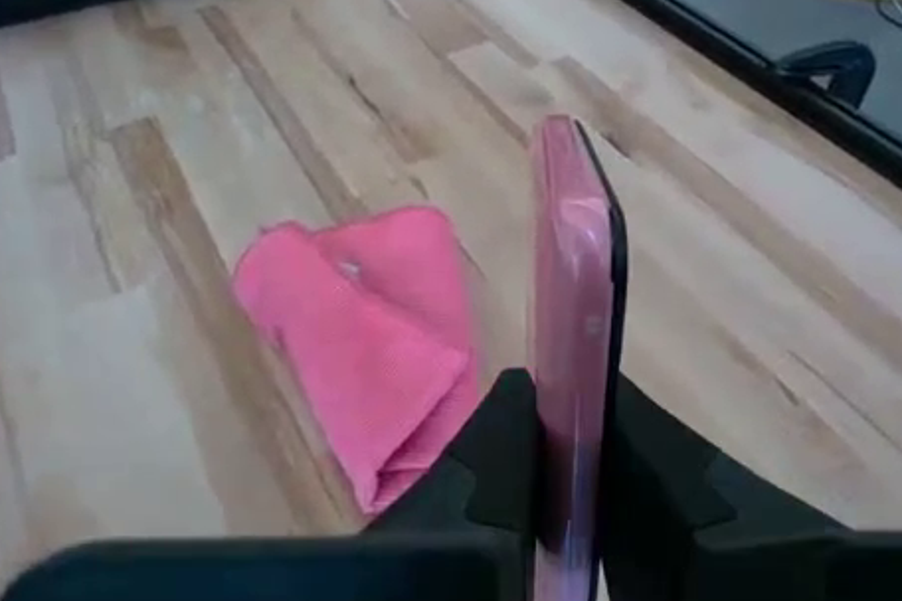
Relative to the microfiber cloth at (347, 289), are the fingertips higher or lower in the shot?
In the shot, the fingertips appear lower than the microfiber cloth at (347, 289).
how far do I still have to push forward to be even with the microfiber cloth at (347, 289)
About 7.9 in.
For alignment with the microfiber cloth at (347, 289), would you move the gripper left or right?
The answer is left.
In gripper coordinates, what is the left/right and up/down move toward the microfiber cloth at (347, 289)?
Move the gripper 3.5 in left and 2.2 in down.
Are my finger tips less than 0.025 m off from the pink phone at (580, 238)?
no
